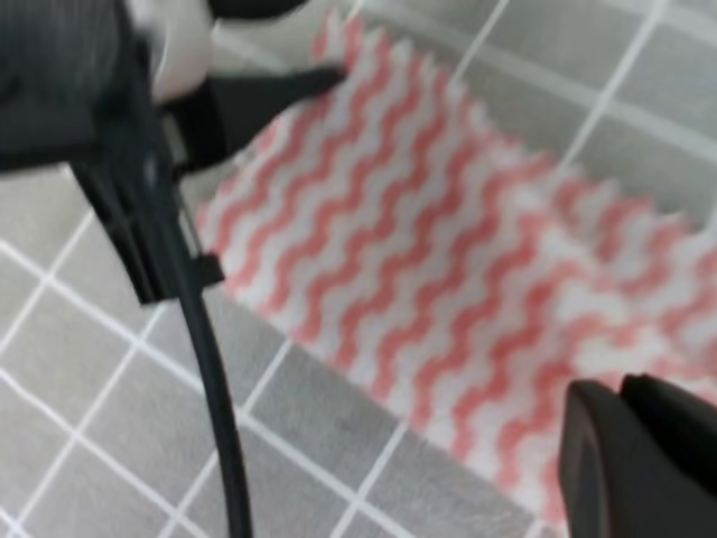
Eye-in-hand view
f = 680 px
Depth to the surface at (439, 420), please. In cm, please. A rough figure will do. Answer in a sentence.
The camera is separated from the surface at (439, 420) by 22 centimetres.
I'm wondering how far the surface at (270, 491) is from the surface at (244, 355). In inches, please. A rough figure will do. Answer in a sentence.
In the real scene, the surface at (244, 355) and the surface at (270, 491) are separated by 2 inches, point to point.
